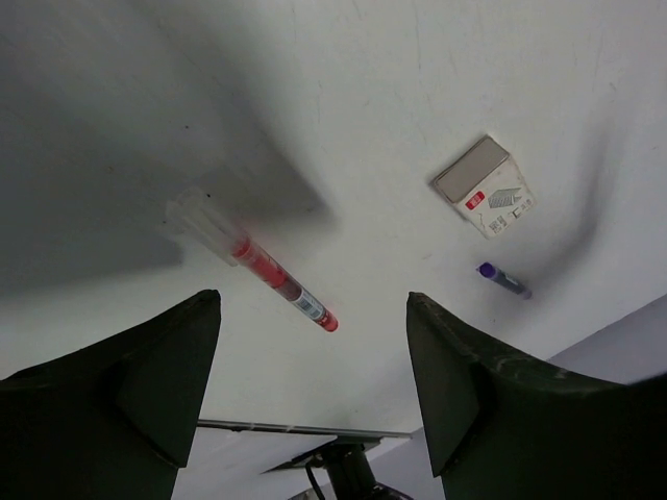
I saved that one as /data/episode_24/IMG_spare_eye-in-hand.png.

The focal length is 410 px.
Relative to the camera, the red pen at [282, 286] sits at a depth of 184 mm.
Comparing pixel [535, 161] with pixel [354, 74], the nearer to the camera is pixel [354, 74].
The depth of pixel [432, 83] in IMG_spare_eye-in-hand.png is 139 mm.
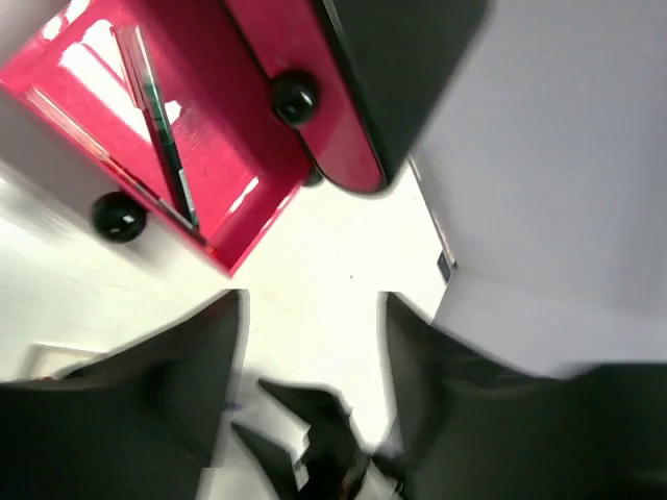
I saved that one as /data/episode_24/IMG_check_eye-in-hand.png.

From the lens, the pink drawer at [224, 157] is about 295 mm away.
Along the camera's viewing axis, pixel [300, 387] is 419 mm out.
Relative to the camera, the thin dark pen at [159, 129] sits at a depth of 252 mm.
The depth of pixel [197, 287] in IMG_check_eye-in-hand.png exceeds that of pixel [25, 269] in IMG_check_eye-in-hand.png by 115 mm.
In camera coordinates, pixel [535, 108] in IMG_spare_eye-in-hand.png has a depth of 169 mm.
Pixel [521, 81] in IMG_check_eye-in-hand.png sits 477 mm from the camera.
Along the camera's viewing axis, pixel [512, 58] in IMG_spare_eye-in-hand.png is 143 mm out.
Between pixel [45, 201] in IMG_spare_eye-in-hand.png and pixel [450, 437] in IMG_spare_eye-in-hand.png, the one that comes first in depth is pixel [450, 437] in IMG_spare_eye-in-hand.png.
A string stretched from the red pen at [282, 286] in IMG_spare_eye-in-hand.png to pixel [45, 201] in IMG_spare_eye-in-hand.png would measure 96 mm.
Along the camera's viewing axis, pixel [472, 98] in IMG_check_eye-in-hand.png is 532 mm out.
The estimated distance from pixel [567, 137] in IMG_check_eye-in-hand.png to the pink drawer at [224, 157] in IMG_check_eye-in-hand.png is 442 mm.
